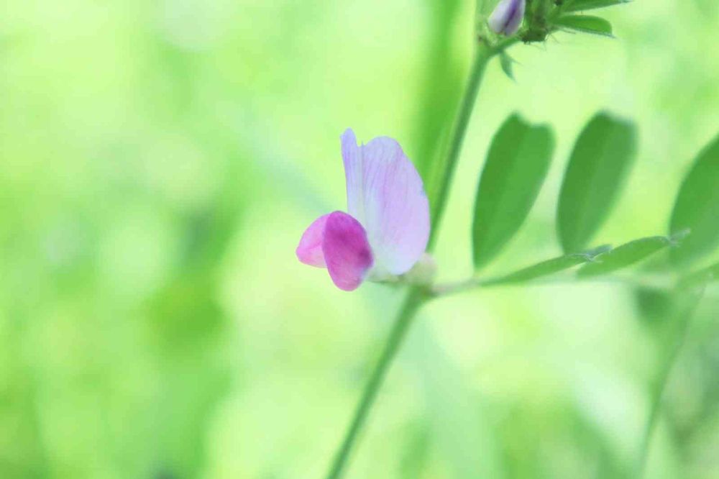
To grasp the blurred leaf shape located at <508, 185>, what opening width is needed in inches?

0.3

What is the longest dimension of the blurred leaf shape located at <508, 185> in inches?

0.7

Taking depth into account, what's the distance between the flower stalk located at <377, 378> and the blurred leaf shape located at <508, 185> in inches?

1.1

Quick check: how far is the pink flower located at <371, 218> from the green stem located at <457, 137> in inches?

0.5

